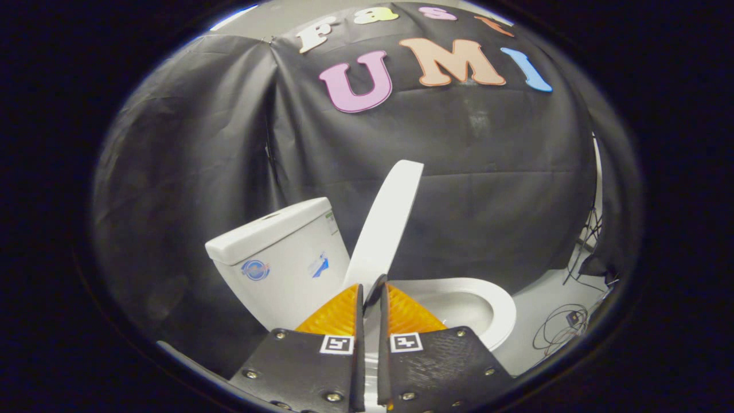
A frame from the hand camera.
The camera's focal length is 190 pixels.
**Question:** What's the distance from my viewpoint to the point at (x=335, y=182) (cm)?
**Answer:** I'd say 70 centimetres.

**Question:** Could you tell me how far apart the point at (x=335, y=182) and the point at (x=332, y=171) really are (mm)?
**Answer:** It comes to 52 millimetres.

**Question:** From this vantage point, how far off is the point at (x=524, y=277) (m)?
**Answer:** Depth: 0.58 metres.

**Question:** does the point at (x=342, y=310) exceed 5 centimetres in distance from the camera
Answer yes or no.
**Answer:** Yes

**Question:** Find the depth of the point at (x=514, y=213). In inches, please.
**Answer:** The camera is 21 inches from the point at (x=514, y=213).

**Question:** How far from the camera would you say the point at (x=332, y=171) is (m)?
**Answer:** Looks like 0.69 metres.

